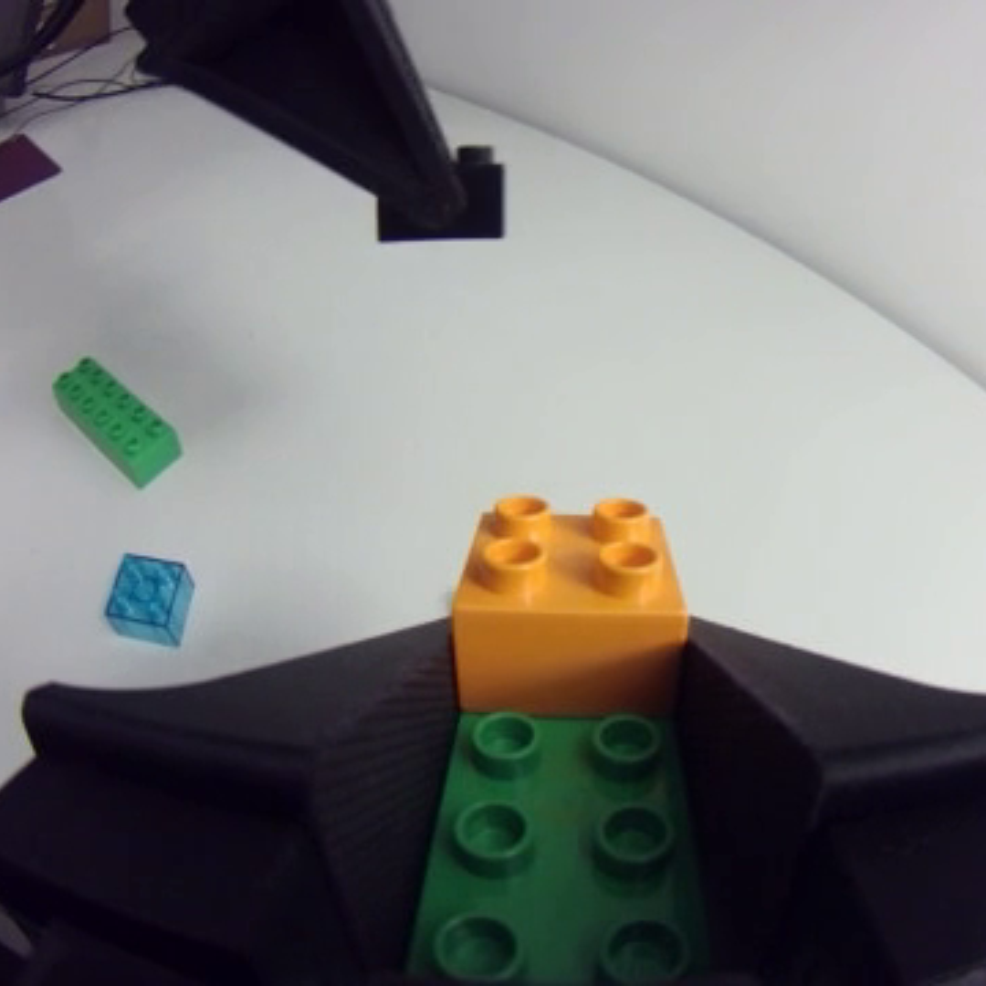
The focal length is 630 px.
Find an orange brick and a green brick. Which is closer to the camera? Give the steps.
Orange brick: at (573, 620), depth ≈ 8.2 cm
Green brick: at (116, 420), depth ≈ 25.4 cm
Compare the depths: 8.2 < 25.4
Closer: orange brick
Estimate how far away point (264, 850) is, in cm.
3.4
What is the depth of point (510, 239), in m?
0.50
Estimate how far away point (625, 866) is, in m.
0.07
